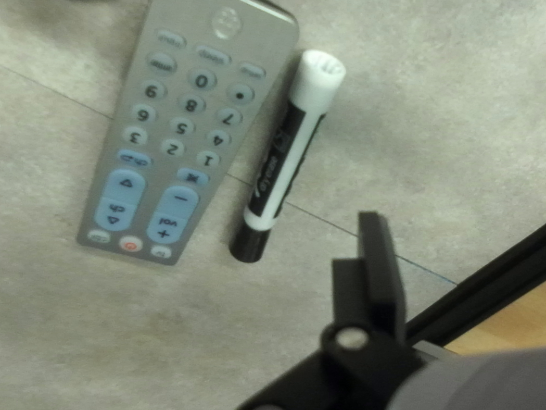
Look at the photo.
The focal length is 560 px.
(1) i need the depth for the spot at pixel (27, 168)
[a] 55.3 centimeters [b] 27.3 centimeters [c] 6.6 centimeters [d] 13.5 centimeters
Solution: b
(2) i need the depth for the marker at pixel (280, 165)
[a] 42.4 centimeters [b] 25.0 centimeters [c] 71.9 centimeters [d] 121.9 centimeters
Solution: b
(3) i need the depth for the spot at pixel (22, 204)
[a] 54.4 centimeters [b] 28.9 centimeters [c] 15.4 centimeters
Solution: b
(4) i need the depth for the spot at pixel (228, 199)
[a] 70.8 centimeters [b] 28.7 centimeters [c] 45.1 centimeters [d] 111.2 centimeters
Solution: b
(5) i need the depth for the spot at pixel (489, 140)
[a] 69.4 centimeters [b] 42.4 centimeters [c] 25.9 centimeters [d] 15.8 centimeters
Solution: c
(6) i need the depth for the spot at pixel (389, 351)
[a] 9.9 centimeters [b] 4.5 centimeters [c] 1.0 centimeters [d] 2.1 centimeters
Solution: a
